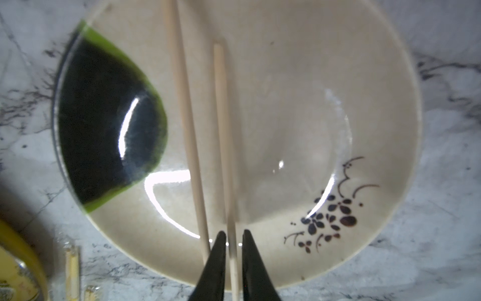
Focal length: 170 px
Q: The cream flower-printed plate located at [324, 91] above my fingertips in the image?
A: Yes.
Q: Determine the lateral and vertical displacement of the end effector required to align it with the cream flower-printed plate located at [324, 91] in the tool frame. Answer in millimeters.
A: 38 mm to the right, 75 mm up.
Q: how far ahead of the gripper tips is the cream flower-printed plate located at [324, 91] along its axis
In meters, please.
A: 0.011 m.
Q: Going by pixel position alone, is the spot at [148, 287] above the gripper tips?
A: No.
